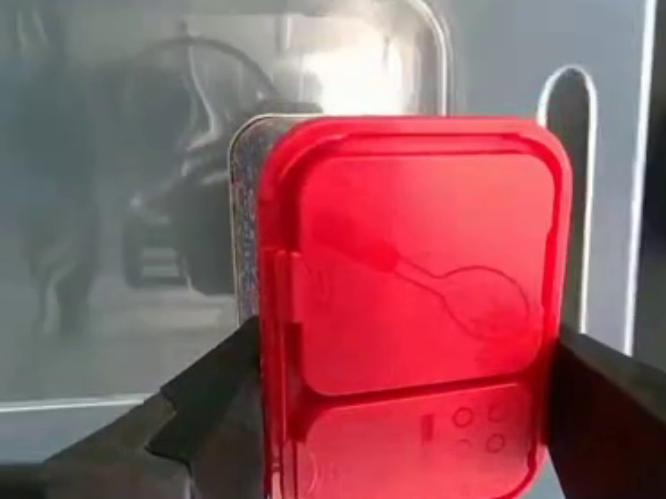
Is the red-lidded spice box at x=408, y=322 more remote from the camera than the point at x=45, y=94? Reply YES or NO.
NO
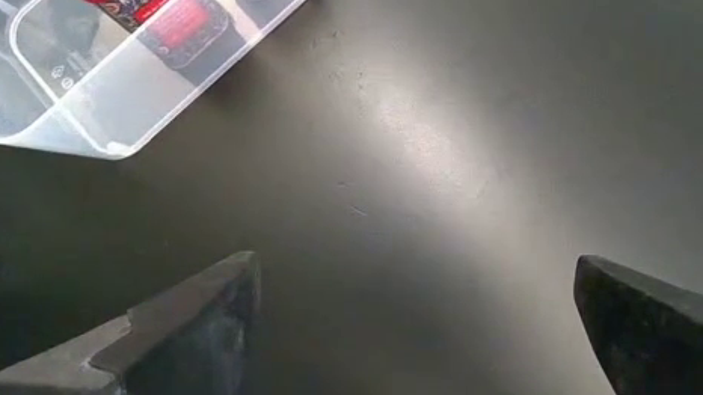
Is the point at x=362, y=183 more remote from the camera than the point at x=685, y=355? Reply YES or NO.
YES
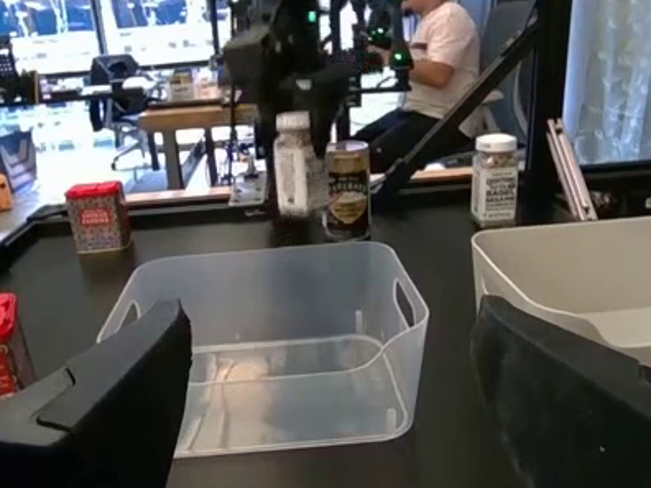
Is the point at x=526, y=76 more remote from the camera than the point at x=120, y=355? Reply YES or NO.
YES
